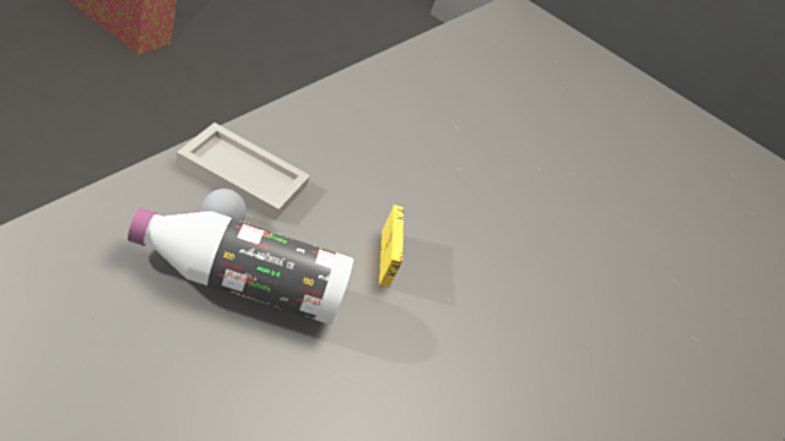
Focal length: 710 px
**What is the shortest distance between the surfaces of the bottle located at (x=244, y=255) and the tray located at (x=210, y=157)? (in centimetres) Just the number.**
6

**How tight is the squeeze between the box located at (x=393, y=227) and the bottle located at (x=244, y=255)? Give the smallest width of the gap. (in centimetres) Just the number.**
4

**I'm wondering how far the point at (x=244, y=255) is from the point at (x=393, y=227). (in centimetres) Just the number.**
16

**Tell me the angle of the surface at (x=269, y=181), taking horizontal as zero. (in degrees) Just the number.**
0

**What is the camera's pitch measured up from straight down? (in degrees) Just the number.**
49

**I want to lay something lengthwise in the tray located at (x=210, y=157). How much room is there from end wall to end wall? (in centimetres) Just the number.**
10

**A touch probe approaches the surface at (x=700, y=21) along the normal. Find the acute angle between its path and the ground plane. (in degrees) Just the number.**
0

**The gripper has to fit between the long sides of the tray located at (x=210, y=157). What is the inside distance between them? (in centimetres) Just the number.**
5

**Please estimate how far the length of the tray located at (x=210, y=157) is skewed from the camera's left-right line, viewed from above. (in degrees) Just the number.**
23

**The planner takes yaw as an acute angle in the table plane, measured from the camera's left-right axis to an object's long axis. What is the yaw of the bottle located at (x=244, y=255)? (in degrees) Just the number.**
8

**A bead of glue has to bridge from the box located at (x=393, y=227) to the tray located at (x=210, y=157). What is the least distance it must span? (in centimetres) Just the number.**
9

